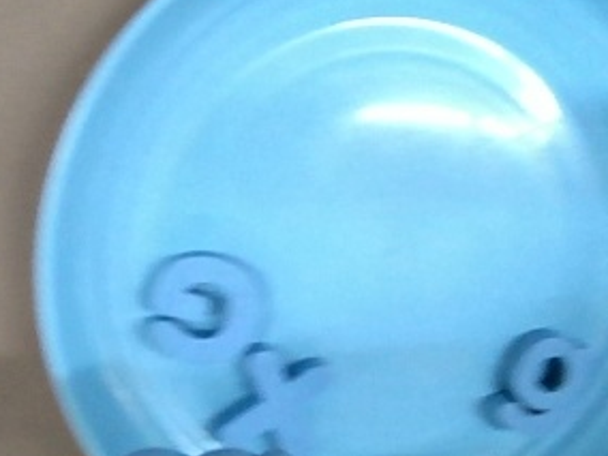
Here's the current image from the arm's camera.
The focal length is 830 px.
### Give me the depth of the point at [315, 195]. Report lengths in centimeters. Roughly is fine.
24

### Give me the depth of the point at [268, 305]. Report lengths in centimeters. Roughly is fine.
24

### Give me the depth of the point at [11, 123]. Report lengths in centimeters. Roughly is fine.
22

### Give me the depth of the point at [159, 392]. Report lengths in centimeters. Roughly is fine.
23

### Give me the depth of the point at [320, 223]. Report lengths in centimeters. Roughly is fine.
24

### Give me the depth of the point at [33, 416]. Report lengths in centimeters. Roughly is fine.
24

